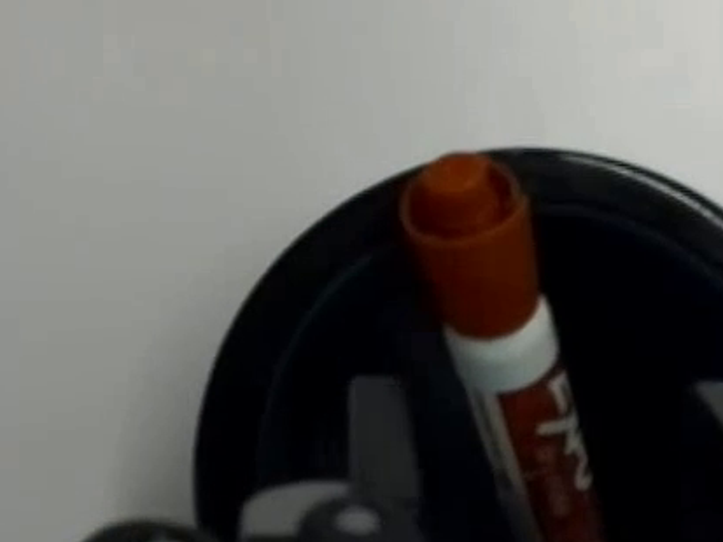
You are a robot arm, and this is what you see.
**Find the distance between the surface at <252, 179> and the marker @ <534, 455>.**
~111 mm

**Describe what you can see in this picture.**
A marker with an orange-brown cap and a white and reddish-brown body rests in a round, dark container on a pale surface. Parts of a grey and black gripper show along the bottom and right edges. The picture is dim and a little blurry.

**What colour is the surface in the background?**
The surface is a pale grey or off-white.

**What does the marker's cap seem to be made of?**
The cap seems to be made of plastic.

